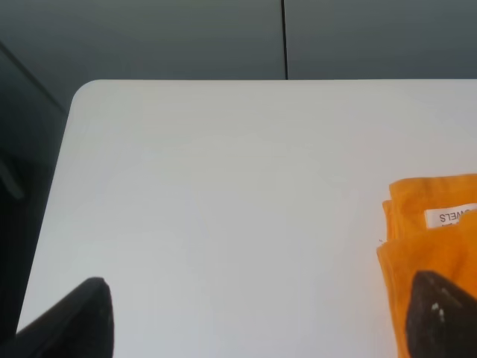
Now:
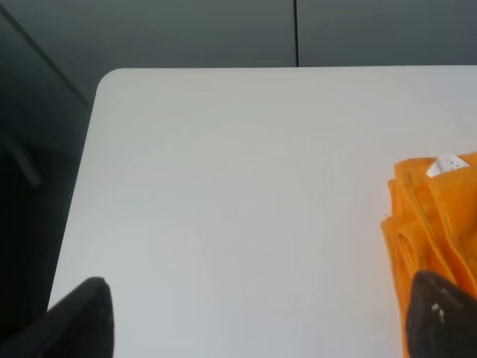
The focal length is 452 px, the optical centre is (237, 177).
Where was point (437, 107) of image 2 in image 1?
[433, 122]
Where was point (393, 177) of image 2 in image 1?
[389, 197]
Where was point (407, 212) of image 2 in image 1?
[403, 237]
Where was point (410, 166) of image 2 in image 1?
[405, 187]
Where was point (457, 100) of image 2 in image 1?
[454, 115]
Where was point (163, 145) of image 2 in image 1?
[142, 161]
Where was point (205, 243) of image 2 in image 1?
[186, 269]
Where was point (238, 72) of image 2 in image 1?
[222, 83]
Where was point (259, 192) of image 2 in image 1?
[245, 212]
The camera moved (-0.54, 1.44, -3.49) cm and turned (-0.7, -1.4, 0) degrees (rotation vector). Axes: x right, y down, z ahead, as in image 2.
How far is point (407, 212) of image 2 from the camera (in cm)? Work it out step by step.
Match in image 1: (403, 237)
Lens distortion: small
With the camera's turn undone = (403, 237) rotated by (0.7, 1.4, 0) degrees = (415, 232)
Parallax in y = 232 - 212 = 20 px
Pixels from centre = 232 - 177 = 55 px
Depth = (focal length · move down - pixels from centre · move ahead) / parallax = (452 · 1.44 - 55 · (-3.49)) / 20 = (650.88 - (-191.95)) / 20 = 842.83 / 20 = 42.1 cm
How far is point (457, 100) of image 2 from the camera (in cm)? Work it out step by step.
Match in image 1: (454, 115)
Lens distortion: small
With the camera's turn undone = (454, 115) rotated by (0.7, 1.4, 0) degrees = (468, 109)
Parallax in x = 468 - 457 = 11 px
Pixels from centre = 468 - 237 = 231 px
Depth = (focal length · move right - pixels from centre · move ahead) / parallax = (452 · (-0.54) - 231 · (-3.49)) / 11 = (-244.08 - (-806.19)) / 11 = 562.11 / 11 = 51.1 cm
